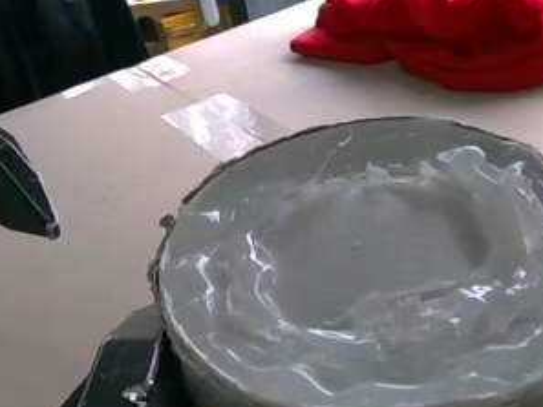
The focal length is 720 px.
**Camera-to-surface at [447, 320] range?**
roughly 7.0cm

**Camera-wise, the surface at [467, 15] or the surface at [222, 395], which is closer?**
the surface at [222, 395]

**From this vantage point, how far off is the surface at [202, 318]?**
roughly 7.4cm

**What's the distance from my viewpoint to the surface at [223, 207]?**
roughly 8.9cm

**How far back from the lens is the surface at [185, 232]?**
roughly 8.6cm

**How far into the scene is the surface at [500, 137], counting from the camera?**
roughly 9.0cm

